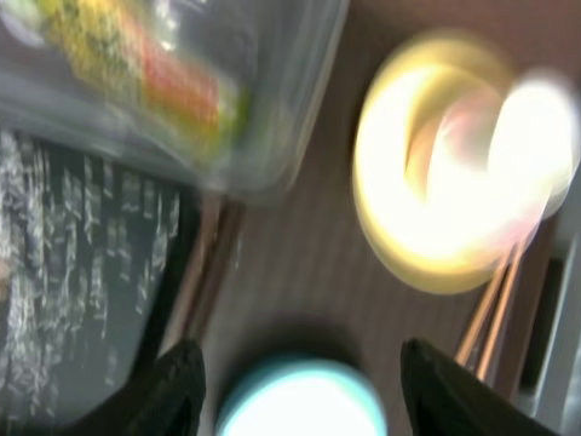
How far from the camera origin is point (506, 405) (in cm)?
6.1

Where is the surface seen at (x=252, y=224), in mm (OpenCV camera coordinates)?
(-26, 5, 275)

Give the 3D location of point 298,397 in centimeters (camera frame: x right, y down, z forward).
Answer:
(0.6, 12.7, 27.6)

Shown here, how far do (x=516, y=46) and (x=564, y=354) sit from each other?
0.28 metres

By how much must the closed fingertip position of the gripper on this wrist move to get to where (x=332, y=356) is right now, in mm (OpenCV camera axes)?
(31, 72, 204)

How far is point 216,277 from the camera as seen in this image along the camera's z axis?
267mm

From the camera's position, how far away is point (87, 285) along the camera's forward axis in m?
0.24

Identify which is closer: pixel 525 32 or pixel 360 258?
pixel 360 258

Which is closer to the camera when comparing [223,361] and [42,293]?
[42,293]

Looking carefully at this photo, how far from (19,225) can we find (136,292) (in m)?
0.07

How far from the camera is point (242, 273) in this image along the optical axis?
273 mm

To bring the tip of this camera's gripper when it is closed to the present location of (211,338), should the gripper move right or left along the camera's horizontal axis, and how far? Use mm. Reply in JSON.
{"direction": "left", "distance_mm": 55}

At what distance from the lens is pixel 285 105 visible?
0.28 meters

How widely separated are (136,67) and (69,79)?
0.04 m

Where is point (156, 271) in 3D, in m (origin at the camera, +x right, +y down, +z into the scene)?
(-0.085, 0.034, 0.253)

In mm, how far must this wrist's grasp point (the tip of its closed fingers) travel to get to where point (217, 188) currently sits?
184

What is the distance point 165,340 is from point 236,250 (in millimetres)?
74

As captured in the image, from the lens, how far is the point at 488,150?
9.33 inches

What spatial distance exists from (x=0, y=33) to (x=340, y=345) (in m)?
0.29

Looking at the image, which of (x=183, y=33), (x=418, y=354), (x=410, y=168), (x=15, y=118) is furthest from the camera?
(x=410, y=168)

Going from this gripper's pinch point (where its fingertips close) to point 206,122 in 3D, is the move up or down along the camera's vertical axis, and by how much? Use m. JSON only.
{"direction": "up", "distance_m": 0.094}

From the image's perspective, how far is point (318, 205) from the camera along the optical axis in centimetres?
29.2

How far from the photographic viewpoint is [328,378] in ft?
0.84

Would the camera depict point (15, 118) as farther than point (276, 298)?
No

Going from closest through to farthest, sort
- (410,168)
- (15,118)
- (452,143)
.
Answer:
(15,118) < (452,143) < (410,168)

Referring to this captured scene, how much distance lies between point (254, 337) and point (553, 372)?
25.8cm

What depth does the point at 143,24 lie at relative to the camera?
22.4cm
